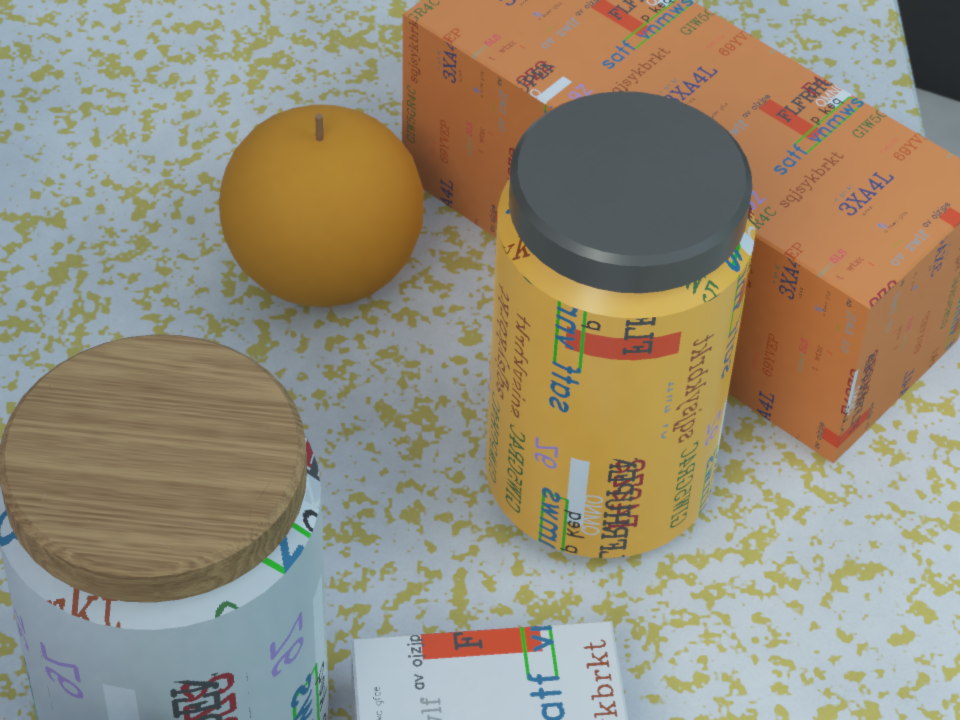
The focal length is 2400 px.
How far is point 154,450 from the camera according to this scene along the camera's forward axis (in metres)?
0.605

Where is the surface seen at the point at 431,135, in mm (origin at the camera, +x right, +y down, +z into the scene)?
(-17, -77, 824)

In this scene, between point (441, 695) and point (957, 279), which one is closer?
point (441, 695)

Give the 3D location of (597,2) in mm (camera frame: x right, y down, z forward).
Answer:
(39, -119, 799)

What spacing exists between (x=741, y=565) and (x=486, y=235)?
0.159m

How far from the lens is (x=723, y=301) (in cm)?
66.7

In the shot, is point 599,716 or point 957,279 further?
point 957,279

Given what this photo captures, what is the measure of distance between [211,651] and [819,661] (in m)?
0.210

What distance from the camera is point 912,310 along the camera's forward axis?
751mm

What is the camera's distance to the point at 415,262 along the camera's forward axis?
827mm

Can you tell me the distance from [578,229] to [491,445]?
0.378 feet

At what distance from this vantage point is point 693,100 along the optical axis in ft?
2.527

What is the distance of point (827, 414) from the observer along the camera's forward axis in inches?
29.99

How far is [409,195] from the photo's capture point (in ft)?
2.571

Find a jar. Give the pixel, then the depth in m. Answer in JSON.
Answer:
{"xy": [615, 320], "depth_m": 0.656}

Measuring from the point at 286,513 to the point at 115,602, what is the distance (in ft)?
0.156

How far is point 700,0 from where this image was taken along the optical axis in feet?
3.008
